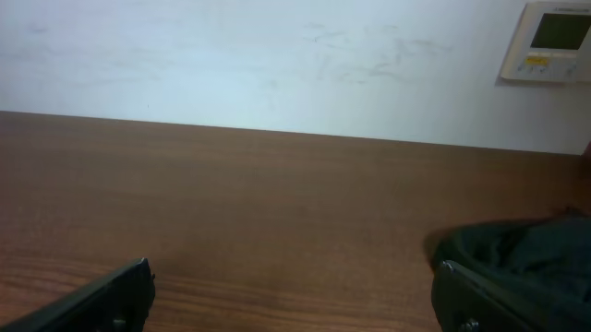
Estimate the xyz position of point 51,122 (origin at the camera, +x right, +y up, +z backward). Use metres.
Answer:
(-0.506, 0.089, -0.621)

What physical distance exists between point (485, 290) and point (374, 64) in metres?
0.543

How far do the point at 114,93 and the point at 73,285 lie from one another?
0.463 m

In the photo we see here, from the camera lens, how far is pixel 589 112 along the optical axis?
1.848ft

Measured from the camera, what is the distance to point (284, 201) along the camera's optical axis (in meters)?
0.420

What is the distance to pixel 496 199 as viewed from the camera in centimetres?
45.1

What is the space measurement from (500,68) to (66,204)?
725 mm

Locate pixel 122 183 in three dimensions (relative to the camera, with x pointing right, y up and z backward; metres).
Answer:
(-0.251, -0.027, -0.438)

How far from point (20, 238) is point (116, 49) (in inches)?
15.72

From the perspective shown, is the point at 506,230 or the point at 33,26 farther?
the point at 33,26

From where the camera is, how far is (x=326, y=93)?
593 millimetres

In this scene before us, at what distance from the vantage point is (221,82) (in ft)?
1.965

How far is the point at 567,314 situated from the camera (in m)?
0.252

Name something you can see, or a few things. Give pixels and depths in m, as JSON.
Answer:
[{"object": "wall controller", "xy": [554, 36], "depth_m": 0.490}]

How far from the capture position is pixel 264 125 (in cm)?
63.6

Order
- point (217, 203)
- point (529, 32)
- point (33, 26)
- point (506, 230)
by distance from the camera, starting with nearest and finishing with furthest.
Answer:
point (506, 230)
point (217, 203)
point (529, 32)
point (33, 26)

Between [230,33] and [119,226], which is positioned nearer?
[119,226]

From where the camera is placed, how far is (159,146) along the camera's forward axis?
0.548m
